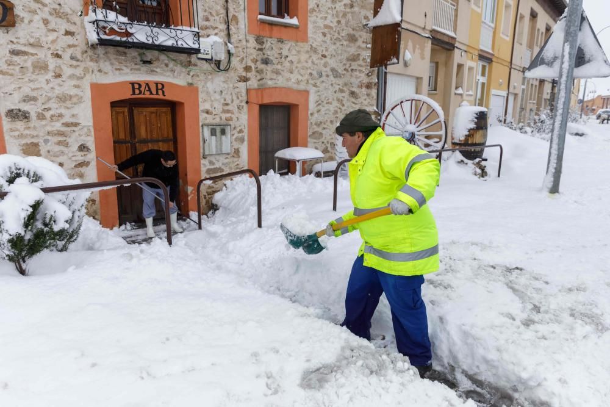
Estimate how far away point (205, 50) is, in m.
6.16
